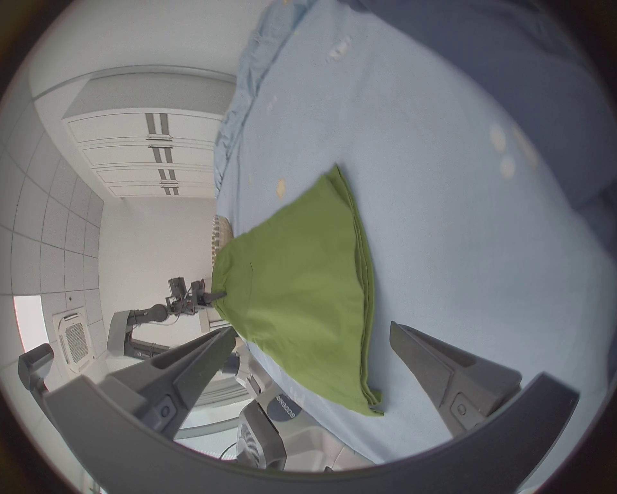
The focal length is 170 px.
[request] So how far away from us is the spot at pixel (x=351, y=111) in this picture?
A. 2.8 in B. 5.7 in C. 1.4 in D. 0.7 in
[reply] B
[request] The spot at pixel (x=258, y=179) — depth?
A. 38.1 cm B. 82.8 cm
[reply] A
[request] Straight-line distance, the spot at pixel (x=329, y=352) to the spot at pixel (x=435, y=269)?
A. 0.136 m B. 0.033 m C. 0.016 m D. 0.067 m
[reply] A
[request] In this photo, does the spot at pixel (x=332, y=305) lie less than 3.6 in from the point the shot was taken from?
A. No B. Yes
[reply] A
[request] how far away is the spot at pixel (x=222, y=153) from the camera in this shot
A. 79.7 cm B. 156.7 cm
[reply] A
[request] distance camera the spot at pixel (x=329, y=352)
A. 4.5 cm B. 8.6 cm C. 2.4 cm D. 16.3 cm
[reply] D
